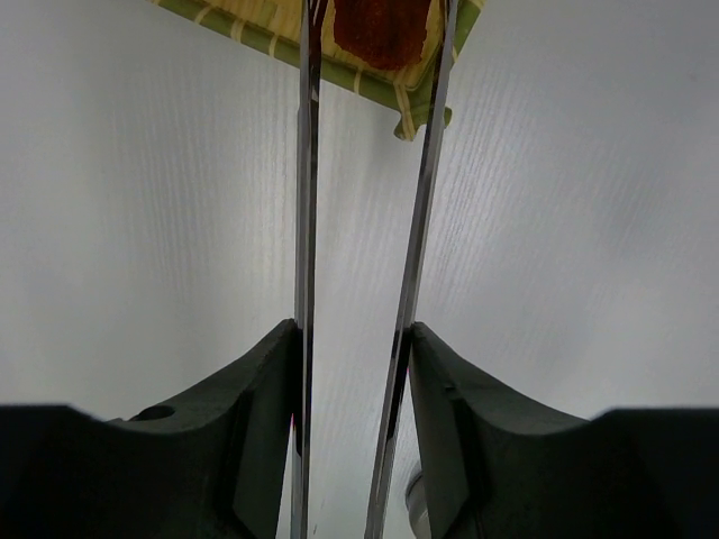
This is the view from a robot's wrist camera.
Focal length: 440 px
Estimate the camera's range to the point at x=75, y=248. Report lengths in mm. In this image, the depth of the point at x=75, y=248 is roughly 248 mm.
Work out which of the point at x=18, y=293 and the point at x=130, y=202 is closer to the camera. When the point at x=18, y=293 and the point at x=130, y=202 are compared by distance to the camera, the closer is the point at x=130, y=202.
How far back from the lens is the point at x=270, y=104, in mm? Judging by eye, the point at x=270, y=104 is 201 mm from the camera.
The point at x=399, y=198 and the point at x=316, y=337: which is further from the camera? Ranking the point at x=399, y=198 and the point at x=316, y=337 by depth, the farther comes out as the point at x=316, y=337.
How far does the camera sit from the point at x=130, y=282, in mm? From the lens, the point at x=130, y=282 is about 258 mm away.
